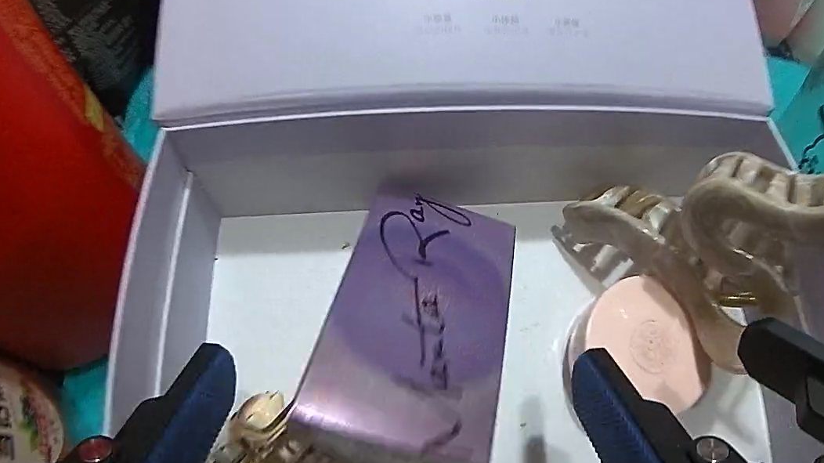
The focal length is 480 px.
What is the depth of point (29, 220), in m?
0.104
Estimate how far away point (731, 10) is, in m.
0.140
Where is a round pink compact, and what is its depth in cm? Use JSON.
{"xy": [634, 319], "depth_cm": 13.9}
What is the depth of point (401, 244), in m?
0.149
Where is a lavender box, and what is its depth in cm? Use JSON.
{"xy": [399, 390], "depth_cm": 11.5}
